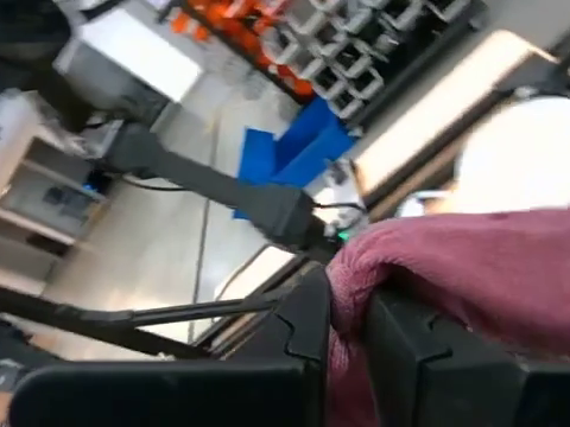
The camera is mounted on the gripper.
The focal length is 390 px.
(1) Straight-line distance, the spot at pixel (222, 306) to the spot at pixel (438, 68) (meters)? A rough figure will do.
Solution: That's roughly 1.86 meters.
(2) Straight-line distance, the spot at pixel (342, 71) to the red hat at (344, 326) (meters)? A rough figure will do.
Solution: That's roughly 2.13 meters.
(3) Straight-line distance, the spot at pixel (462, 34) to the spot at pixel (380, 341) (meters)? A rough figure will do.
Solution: That's roughly 2.24 meters.
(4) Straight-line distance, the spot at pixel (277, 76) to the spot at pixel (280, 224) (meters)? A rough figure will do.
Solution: That's roughly 2.24 meters.
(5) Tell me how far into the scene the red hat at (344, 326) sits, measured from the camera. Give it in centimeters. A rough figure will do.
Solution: It's roughly 9 centimeters from the lens.
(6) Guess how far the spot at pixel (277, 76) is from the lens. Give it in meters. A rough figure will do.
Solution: 2.56 meters, roughly.
